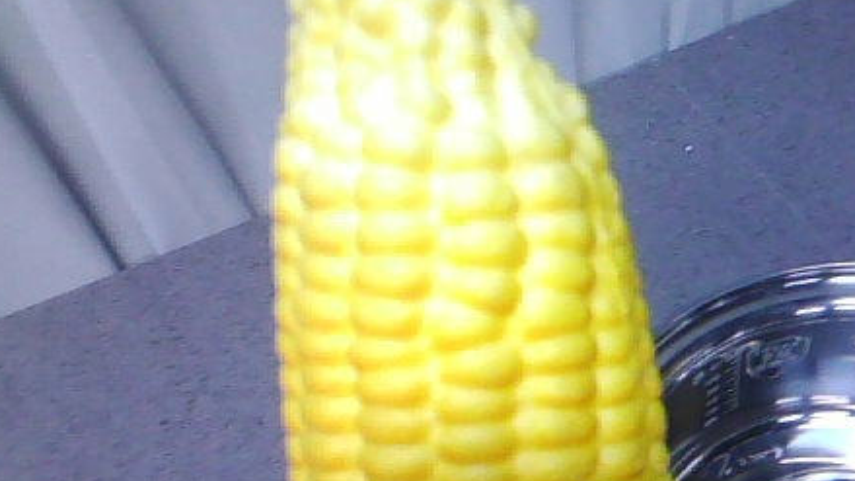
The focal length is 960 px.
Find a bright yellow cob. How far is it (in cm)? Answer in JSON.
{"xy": [476, 419], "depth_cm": 8.8}
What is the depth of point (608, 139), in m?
0.64
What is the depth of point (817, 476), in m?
0.44
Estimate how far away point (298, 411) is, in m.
0.10
